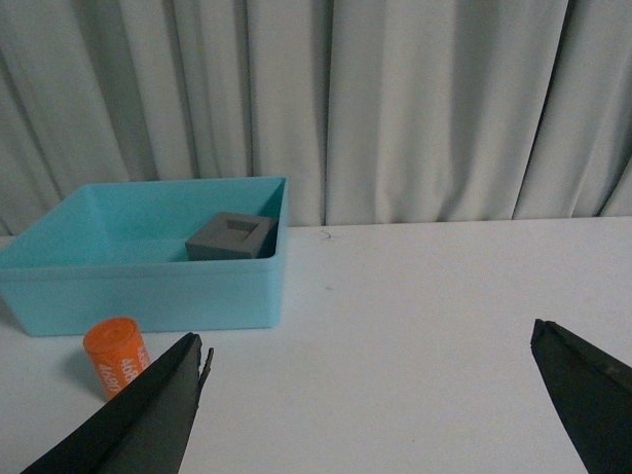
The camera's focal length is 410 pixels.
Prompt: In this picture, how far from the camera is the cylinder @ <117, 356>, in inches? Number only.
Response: 13.9

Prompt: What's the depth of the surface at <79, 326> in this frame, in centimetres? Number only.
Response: 47.1

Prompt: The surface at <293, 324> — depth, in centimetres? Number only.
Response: 49.2

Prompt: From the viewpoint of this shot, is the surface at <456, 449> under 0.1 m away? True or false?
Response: False.

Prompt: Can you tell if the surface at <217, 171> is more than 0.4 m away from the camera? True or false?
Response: True.

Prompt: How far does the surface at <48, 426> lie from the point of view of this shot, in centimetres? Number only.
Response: 37.5

